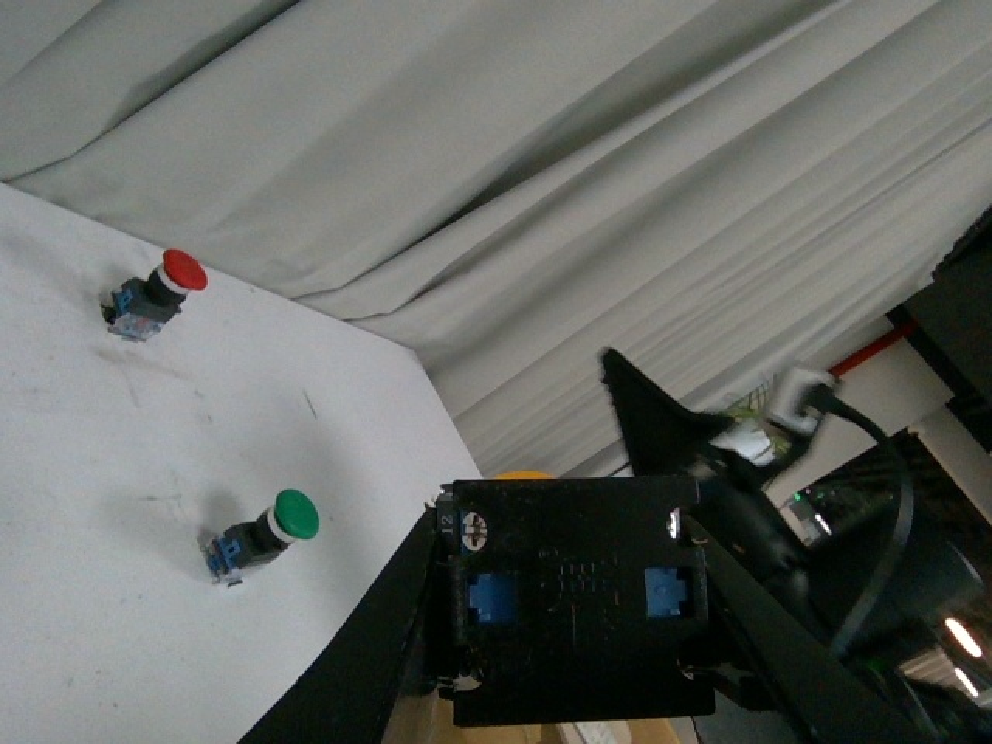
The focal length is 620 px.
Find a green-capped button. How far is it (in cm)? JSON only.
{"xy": [298, 518], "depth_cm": 42.2}
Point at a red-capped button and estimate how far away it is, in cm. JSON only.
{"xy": [183, 270], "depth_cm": 46.8}
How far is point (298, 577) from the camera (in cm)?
48.9
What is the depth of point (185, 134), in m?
0.468
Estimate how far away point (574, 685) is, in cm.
7.8
